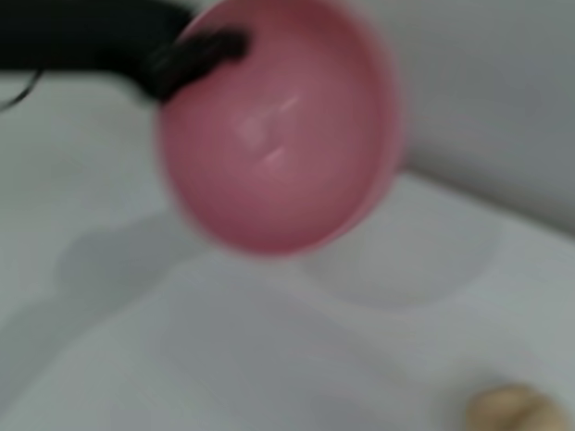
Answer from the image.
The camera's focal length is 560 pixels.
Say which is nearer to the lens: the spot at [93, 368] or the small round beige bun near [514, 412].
the small round beige bun near [514, 412]
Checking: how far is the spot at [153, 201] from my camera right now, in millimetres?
514 mm
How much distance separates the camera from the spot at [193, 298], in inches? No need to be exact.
17 in
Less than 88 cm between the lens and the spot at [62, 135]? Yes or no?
yes
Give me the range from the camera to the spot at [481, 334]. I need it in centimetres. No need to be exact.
38 cm
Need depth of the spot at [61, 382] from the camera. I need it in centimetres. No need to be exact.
42 cm
